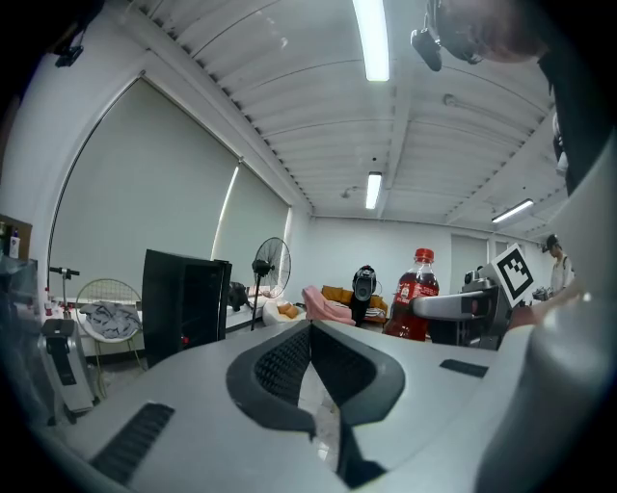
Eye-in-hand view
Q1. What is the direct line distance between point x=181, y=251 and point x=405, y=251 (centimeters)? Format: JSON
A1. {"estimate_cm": 465.4}

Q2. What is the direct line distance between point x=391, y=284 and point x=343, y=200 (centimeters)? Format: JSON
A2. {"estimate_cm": 258.6}

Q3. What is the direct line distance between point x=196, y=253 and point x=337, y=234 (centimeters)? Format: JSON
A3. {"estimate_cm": 354.3}

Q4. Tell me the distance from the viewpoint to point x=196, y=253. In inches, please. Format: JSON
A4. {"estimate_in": 58.8}

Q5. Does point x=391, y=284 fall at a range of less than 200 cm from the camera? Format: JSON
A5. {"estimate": false}

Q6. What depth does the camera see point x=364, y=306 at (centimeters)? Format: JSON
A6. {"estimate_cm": 306.5}

